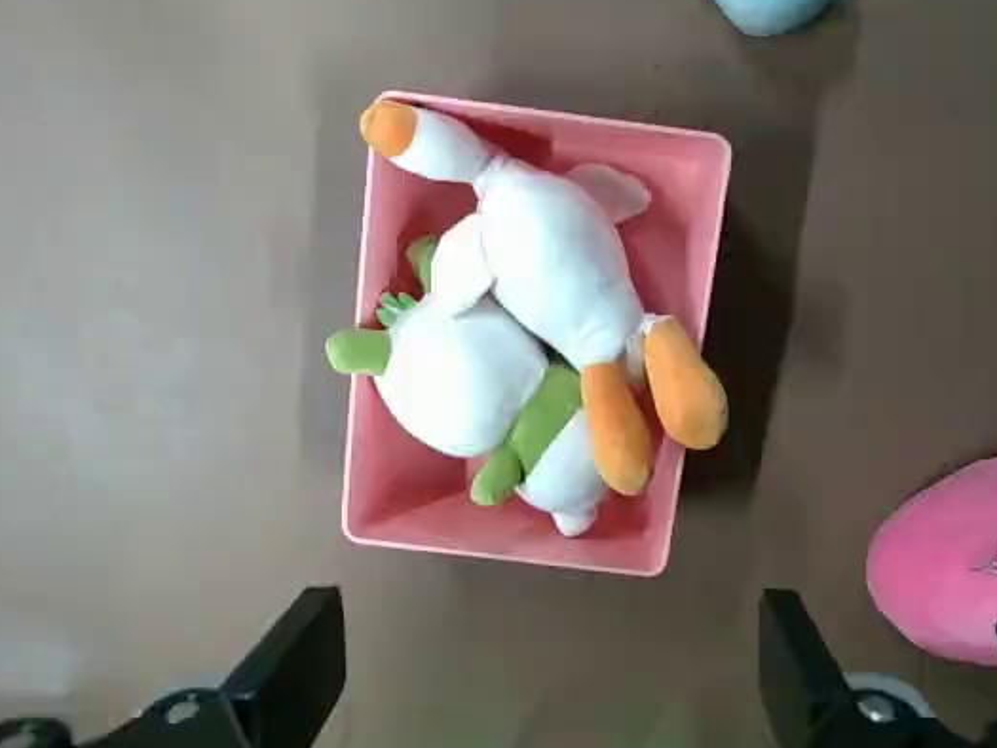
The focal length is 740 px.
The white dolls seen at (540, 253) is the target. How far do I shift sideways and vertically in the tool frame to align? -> 3.0 cm to the left, 7.4 cm up.
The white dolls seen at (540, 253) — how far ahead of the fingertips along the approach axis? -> 34.3 cm.
